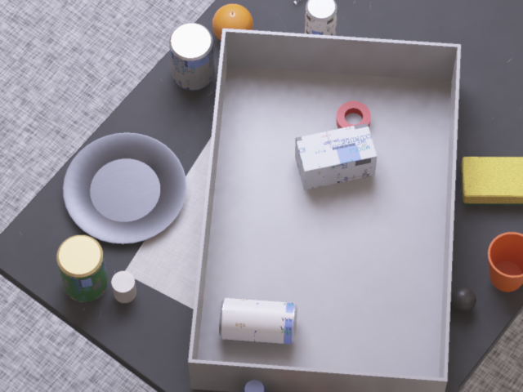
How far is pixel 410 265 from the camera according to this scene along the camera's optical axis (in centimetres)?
313.8

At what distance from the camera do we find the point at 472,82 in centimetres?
329.0

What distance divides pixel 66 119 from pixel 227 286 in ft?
3.919

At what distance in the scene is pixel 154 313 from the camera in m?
3.106

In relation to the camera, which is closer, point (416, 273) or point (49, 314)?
point (416, 273)

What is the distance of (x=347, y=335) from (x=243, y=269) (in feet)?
0.674

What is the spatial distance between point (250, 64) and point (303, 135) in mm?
162

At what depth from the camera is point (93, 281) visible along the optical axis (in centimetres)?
304.8

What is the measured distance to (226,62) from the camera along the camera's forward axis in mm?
3290

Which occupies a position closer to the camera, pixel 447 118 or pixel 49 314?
pixel 447 118

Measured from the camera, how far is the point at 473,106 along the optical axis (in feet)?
10.726

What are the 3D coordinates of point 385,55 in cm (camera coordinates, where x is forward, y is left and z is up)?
(322.6, -21.0, 23.9)

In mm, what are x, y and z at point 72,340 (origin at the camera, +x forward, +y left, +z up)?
(3984, 396, -302)

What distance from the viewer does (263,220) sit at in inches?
124.97

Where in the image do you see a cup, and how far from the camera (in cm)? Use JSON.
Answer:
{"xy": [507, 261], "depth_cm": 313.8}

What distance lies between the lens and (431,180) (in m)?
3.205

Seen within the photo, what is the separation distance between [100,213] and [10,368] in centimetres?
88.2
